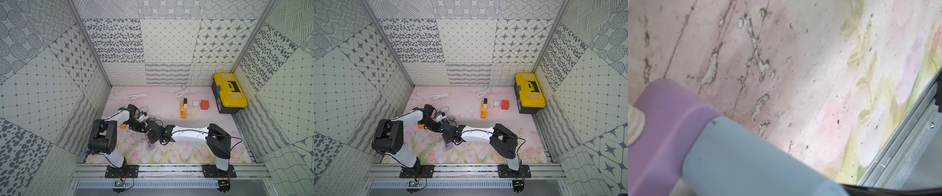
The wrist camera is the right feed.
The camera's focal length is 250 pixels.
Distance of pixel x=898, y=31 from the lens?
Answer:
0.28 m
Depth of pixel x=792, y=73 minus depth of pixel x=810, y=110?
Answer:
-0.03 m
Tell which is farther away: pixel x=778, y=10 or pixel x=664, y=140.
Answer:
Pixel x=778, y=10
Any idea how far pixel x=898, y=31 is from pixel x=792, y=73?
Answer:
0.16 m
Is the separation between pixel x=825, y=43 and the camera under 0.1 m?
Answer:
Nope
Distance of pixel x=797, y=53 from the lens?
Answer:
0.17 m
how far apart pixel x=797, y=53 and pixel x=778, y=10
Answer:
0.03 m
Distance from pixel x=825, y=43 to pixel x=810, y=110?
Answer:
0.05 m
